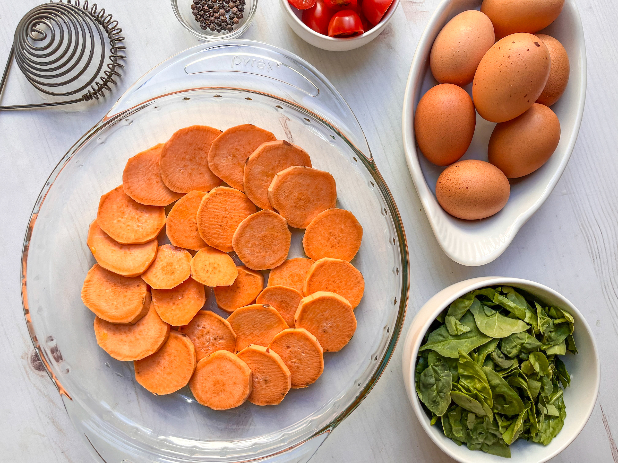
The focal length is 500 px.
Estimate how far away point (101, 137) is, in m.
0.330
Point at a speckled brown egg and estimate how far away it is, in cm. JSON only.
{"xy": [510, 77], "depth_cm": 29.4}
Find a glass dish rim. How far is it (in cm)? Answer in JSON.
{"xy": [326, 123], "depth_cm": 33.1}
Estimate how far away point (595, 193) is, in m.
0.370
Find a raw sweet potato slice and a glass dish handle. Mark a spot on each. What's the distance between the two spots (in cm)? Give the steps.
Raw sweet potato slice: at (132, 336), depth ≈ 32.8 cm
Glass dish handle: at (248, 76), depth ≈ 33.8 cm
Offset across the image ≈ 18.9 cm
Depth offset = 33.8 - 32.8 = 1.0 cm
Straight-line distance = √(offset across the image² + depth offset²) = √(18.9² + 1.0²) = 18.9 cm
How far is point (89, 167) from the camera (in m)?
0.334
